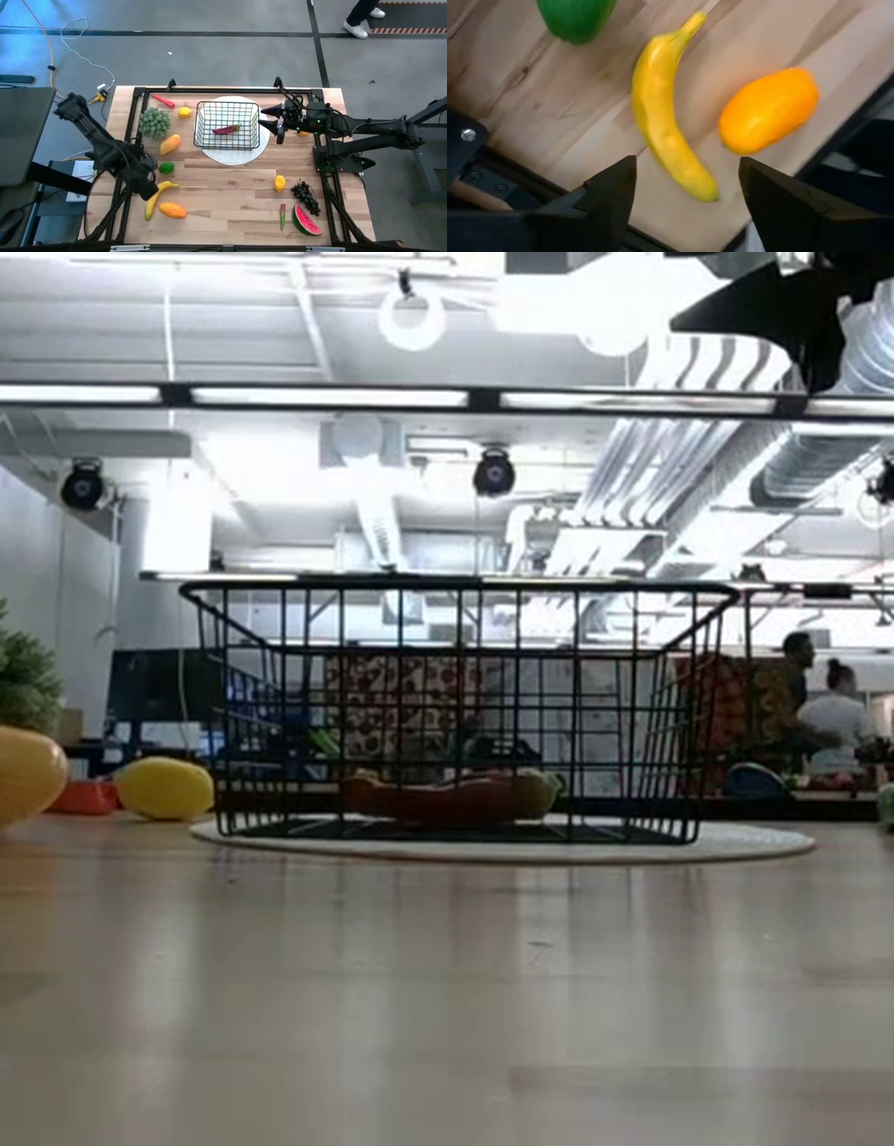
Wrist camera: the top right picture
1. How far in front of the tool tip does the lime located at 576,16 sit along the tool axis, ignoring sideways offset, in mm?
Still 69 millimeters.
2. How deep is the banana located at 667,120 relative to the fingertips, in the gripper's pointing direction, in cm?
The banana located at 667,120: 9.3 centimeters.
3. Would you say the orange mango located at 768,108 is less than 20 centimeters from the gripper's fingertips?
Yes
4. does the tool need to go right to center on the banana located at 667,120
No
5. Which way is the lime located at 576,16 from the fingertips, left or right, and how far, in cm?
Looks like 7.4 centimeters left.
